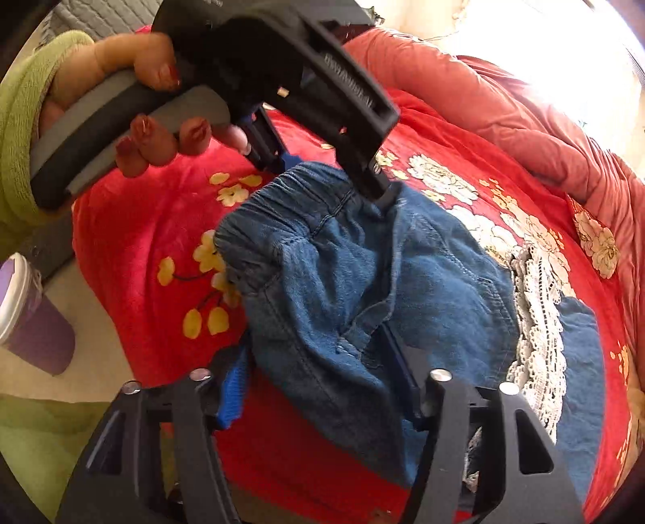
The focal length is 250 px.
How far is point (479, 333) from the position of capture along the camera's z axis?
0.382 ft

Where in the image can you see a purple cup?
(32,315)

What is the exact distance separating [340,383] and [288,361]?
0.068ft

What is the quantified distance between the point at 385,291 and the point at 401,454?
0.229 feet

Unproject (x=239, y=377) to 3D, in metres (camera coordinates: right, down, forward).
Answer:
(-0.030, 0.041, 0.081)

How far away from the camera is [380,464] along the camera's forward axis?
72 millimetres

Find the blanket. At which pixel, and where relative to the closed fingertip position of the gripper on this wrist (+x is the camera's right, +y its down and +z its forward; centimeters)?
[133,242], offset (-12.7, -5.2, 0.3)

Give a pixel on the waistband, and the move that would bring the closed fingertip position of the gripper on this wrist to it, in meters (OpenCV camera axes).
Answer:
(290, 193), offset (-0.015, -0.071, -0.013)

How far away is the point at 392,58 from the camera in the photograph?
47.3 cm

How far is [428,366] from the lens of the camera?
0.255ft

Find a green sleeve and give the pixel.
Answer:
[20,121]

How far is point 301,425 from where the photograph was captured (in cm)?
9.6

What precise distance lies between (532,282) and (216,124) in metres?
0.230

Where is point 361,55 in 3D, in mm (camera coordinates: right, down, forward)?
(119, -608, 516)

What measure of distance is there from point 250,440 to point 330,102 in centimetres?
15.6

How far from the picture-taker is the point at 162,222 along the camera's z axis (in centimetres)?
14.5

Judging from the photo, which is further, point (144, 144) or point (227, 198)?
point (227, 198)

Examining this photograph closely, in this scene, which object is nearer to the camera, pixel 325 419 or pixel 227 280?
pixel 325 419

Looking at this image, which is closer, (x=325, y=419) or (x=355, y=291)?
(x=325, y=419)

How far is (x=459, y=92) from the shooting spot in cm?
41.4

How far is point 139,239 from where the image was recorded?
134 millimetres

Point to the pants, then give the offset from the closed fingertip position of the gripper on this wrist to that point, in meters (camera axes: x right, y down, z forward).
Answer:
(423,274), offset (0.054, -0.032, -0.005)
